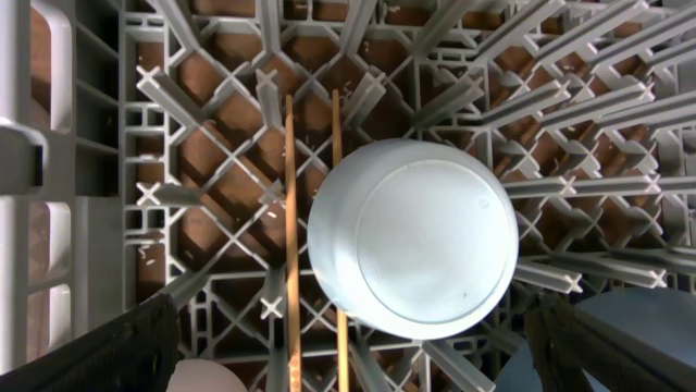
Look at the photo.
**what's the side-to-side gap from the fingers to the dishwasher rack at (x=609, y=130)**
right: 8 inches

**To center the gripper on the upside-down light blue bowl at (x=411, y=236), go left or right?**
right

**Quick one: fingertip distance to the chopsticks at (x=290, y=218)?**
6 inches

